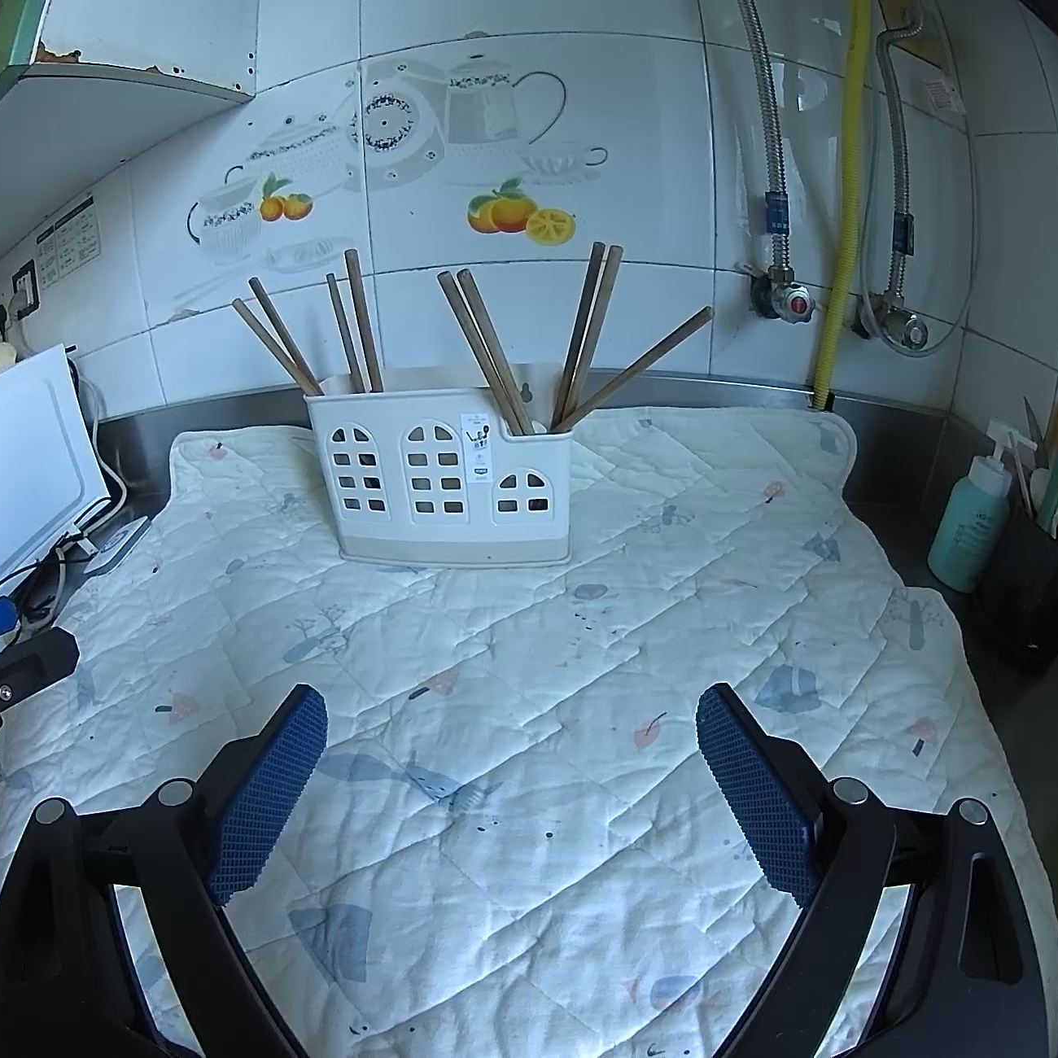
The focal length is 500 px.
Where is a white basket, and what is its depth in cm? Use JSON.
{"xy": [430, 479], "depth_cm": 35.2}
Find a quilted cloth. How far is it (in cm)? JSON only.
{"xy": [511, 857], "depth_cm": 19.8}
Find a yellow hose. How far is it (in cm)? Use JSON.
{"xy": [845, 200], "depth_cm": 28.7}
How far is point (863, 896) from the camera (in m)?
0.039
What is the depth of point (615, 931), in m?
0.164
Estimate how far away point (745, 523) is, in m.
0.422
